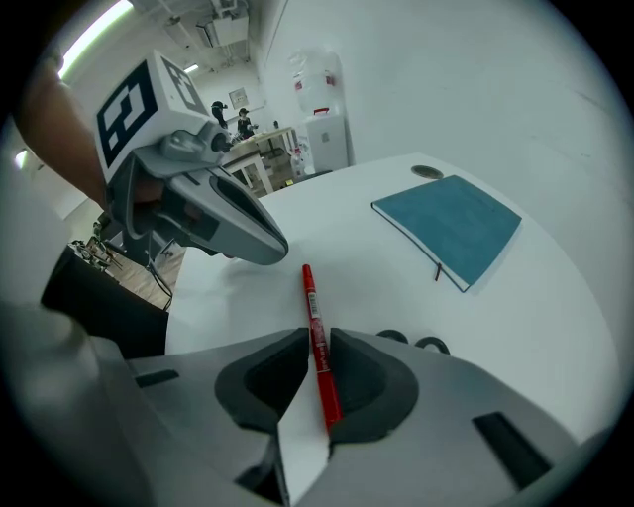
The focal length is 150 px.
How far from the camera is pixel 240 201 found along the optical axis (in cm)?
13.5

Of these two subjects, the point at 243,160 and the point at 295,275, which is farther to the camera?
the point at 243,160

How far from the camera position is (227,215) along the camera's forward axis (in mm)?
94

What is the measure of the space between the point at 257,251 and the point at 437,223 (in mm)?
194

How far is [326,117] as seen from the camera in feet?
2.597

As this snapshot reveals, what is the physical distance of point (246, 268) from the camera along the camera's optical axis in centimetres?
17.5

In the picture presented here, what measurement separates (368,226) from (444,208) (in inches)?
4.32

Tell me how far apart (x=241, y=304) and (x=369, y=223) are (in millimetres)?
177

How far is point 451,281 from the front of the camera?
0.112 m

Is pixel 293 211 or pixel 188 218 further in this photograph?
pixel 293 211

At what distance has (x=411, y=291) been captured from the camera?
117mm

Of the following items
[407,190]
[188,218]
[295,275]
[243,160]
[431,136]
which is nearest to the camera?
[188,218]

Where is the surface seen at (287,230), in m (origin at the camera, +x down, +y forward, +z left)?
(-0.033, 0.203, 0.042)

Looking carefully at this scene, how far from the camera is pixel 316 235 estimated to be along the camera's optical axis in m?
0.185

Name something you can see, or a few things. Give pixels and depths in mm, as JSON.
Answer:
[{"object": "red pen", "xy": [310, 297], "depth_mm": 123}, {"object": "teal notebook", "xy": [451, 227], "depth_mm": 138}]

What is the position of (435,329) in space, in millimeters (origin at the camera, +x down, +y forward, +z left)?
(60, 93, -93)

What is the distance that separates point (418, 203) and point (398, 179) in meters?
0.097

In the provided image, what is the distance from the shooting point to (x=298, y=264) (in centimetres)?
16.1
